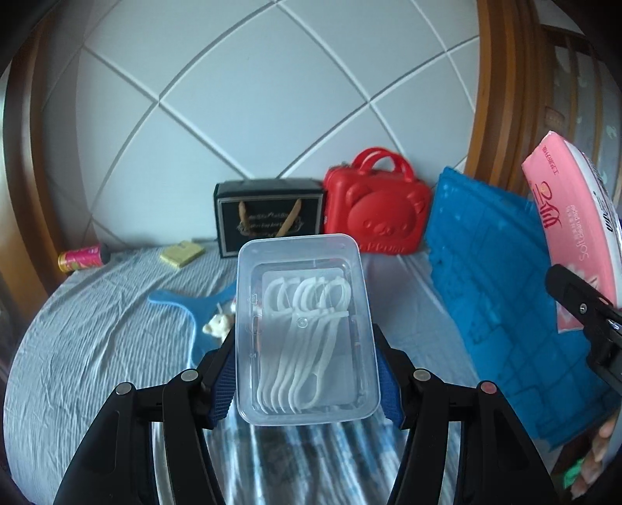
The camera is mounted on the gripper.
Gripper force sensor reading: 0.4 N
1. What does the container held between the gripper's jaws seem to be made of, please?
Clear plastic
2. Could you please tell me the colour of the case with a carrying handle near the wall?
The case with the handle is red.
3. Camera distance of point x=430, y=333? Reply in plain English.
Looks like 43.9 cm.
4. Give me the range from the camera to point x=156, y=324. Reply in plain English.
Close to 40.5 cm.
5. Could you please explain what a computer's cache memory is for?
Cache memory keeps frequently used data close to the processor so that it can be reached more quickly.
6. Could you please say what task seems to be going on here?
Picking up or moving a container
7. Hey, which is nearer the camera, point x=378, y=64 or point x=441, y=352? Reply in plain English.
That would be point x=441, y=352.
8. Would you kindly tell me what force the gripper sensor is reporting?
The gripper force sensor is reporting 0.4 N.
